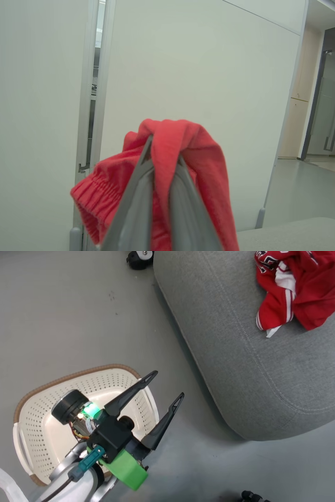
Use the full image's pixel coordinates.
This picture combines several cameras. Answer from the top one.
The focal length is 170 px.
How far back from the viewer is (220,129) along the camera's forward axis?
2.796 feet

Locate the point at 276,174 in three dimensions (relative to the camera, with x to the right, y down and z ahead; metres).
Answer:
(1.614, 0.725, 2.621)

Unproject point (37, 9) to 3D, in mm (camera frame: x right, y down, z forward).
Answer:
(-417, -376, 500)

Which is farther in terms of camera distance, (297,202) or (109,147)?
(297,202)

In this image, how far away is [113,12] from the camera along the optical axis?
1.945 feet

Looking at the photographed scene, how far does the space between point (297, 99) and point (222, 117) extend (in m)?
3.48

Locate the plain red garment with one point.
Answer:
(203, 163)

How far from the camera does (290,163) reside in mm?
3338

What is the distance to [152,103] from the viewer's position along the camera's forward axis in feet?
2.30

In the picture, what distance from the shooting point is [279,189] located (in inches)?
84.32

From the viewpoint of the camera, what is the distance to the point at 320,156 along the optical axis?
12.682 feet

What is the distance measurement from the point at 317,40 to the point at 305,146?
2114 millimetres

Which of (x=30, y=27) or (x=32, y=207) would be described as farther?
(x=32, y=207)

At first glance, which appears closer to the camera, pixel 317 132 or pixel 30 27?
pixel 30 27

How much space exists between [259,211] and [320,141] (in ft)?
12.59

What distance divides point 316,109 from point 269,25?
369.9cm

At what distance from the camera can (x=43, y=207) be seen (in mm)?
598

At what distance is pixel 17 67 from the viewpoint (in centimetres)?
50.4
